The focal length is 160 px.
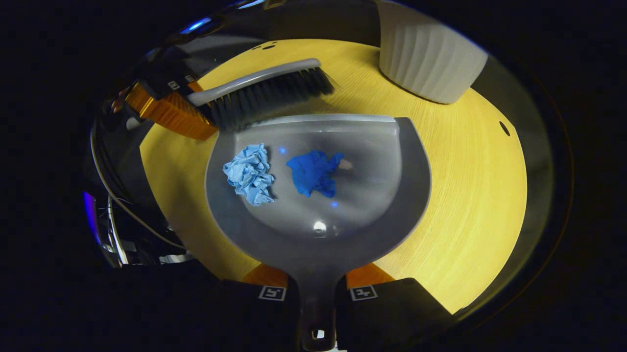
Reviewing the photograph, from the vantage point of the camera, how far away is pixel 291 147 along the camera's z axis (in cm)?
15.6

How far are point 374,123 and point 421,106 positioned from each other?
0.08 metres

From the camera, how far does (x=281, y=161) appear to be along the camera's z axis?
0.16 metres

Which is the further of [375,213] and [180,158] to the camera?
[180,158]

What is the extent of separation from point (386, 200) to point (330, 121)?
0.10m

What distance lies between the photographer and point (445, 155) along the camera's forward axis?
0.12 meters

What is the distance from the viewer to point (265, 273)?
9.0 cm

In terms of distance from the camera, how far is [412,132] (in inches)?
4.87

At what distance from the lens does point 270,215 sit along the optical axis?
0.469ft

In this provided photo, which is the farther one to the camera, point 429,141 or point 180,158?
point 180,158

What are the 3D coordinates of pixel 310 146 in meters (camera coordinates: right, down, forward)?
(-0.004, -0.038, 0.153)

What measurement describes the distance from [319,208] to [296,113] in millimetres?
122

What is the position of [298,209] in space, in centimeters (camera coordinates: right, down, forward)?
(-1.5, 3.1, 14.2)

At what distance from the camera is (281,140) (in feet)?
0.52

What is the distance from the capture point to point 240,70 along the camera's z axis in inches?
9.48

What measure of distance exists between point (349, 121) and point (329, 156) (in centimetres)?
4.7
